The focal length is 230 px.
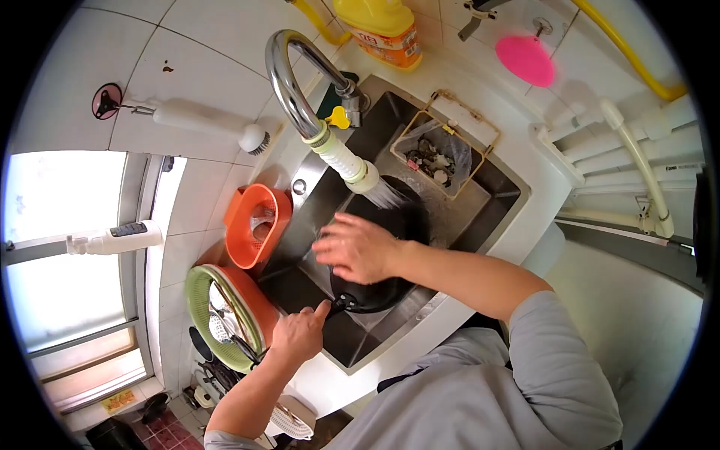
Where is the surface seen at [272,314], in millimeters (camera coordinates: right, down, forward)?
(-236, 242, 567)

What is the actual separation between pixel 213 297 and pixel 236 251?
0.144m

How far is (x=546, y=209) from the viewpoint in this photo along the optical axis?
35.7 centimetres

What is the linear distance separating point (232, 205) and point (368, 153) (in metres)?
0.439

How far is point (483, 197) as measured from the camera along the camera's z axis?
56.5cm

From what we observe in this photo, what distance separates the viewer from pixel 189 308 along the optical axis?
1.818ft

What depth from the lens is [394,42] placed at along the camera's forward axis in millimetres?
301

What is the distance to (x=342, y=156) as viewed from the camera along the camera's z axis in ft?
0.828

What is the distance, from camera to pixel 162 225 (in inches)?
15.34

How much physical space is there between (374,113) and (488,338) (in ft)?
2.182

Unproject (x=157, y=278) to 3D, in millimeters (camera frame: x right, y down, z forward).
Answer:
(-538, 142, 430)

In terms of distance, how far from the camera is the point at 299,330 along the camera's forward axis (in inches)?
13.56

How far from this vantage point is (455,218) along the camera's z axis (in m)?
0.602

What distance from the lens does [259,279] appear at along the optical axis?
605mm

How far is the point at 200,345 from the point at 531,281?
951mm

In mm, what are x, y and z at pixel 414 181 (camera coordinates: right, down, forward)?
(158, -126, 638)
